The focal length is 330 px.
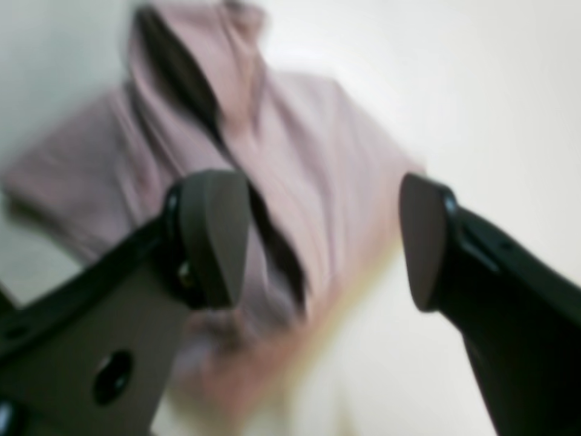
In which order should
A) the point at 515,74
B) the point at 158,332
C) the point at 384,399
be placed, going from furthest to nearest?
the point at 515,74 → the point at 384,399 → the point at 158,332

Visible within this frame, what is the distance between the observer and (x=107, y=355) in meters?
0.067

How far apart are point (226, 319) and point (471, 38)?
0.299 m

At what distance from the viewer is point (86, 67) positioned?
0.768 feet

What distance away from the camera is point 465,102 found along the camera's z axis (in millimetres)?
257

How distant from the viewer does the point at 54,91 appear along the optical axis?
229 millimetres

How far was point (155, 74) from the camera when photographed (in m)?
0.210

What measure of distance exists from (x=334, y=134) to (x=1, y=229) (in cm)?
21.5

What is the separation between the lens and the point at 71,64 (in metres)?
0.234

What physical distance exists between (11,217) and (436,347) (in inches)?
11.01

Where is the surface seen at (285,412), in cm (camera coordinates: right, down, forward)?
(-0.2, 11.7, 20.1)

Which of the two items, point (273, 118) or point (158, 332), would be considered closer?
point (158, 332)

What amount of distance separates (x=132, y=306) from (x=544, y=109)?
33.4 cm

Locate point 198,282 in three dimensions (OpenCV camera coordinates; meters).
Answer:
(-0.024, 0.017, 0.092)

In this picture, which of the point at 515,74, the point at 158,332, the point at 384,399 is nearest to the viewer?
the point at 158,332

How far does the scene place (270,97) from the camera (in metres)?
0.232

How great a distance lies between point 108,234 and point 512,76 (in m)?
0.334

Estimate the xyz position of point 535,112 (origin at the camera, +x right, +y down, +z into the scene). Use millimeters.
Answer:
(208, -90, 262)

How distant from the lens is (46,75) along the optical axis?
0.231 m

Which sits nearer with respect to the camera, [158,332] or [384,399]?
[158,332]

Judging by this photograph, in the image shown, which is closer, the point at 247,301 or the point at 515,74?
the point at 247,301

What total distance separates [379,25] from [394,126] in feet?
0.296

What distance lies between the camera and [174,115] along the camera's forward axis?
0.211 meters
